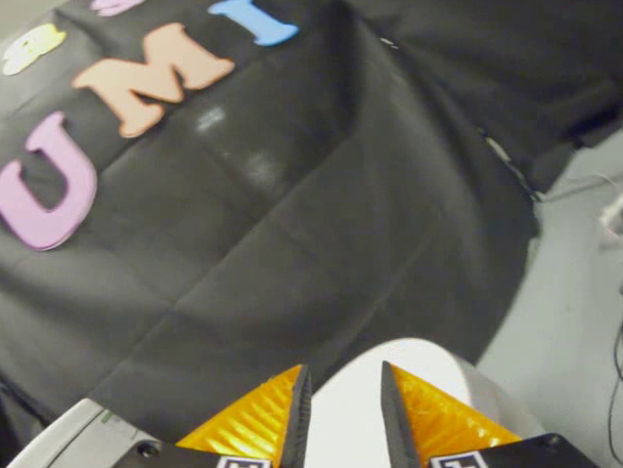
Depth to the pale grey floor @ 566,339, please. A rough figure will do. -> About 49 cm
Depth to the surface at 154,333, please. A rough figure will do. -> About 58 cm
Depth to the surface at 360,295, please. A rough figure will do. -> About 70 cm
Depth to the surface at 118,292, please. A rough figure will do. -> About 58 cm
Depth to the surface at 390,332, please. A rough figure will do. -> About 69 cm
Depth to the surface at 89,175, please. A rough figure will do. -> About 60 cm
